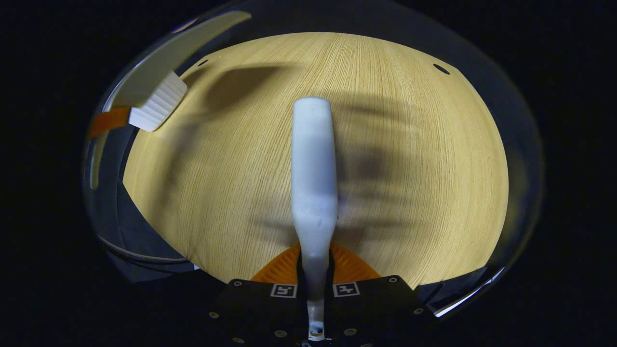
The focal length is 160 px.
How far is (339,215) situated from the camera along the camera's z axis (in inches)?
5.70

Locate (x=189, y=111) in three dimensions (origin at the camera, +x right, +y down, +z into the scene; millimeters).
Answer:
(-239, -150, 211)

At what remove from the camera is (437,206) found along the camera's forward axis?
0.13 meters

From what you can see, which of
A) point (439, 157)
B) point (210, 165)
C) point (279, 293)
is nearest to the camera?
point (279, 293)

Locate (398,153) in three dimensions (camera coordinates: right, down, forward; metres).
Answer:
(0.100, -0.030, 0.151)

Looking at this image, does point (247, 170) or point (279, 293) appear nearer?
point (279, 293)

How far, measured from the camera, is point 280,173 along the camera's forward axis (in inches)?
6.40

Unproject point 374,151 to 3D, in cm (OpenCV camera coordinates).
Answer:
(7.1, -3.3, 15.5)

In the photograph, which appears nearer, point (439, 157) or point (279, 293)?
point (279, 293)

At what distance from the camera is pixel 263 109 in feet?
0.60

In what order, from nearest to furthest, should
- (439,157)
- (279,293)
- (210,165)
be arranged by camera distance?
1. (279,293)
2. (439,157)
3. (210,165)

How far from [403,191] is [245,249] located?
192 mm

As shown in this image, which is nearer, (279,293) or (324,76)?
(279,293)

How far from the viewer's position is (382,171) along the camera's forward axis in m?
0.15

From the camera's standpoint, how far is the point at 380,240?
136mm

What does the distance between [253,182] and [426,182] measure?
199 millimetres

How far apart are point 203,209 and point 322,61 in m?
0.32

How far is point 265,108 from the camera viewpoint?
184mm

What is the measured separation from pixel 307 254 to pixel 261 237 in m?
0.07

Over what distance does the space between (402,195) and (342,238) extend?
0.08 m

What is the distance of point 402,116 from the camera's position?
6.22 inches

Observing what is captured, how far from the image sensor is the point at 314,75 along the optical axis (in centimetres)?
18.7

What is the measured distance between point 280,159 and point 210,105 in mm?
190
